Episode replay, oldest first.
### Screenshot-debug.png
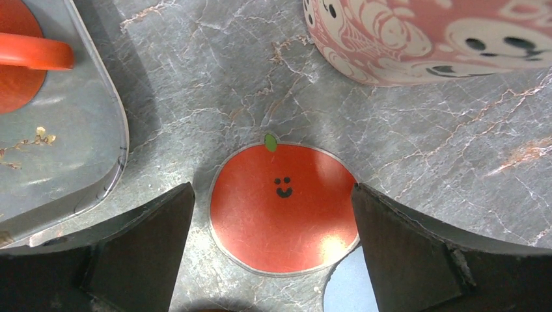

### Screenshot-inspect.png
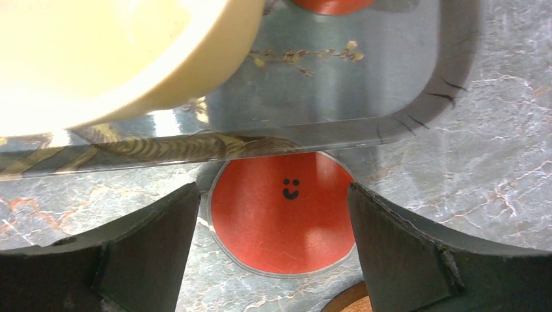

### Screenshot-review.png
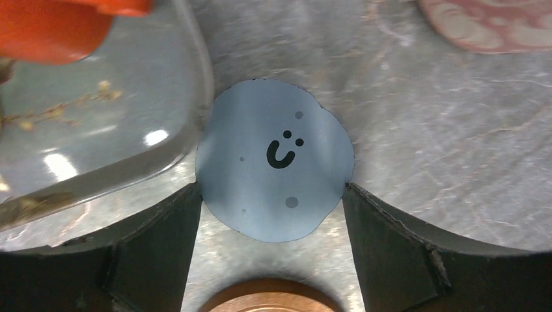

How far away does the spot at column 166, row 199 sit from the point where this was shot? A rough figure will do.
0.12 m
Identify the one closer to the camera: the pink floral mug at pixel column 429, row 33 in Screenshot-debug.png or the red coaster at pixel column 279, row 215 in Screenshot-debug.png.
the pink floral mug
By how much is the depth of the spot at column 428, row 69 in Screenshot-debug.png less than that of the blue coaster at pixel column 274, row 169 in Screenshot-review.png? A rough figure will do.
0.07 m
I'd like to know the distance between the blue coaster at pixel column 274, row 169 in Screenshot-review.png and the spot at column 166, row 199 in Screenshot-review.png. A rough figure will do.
0.05 m
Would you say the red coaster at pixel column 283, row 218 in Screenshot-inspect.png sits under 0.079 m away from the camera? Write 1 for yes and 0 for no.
0
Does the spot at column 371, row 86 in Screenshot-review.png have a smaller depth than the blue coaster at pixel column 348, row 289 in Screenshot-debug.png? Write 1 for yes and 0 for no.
1
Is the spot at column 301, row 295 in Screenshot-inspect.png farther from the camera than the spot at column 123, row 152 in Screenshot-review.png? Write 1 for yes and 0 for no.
1
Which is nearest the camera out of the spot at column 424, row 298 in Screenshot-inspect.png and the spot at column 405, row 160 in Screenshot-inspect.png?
the spot at column 424, row 298 in Screenshot-inspect.png
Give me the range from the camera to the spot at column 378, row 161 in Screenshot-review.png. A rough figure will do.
0.15 m
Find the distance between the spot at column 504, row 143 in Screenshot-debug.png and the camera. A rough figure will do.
0.15 m
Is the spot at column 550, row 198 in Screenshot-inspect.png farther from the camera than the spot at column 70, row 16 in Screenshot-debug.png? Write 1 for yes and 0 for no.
1
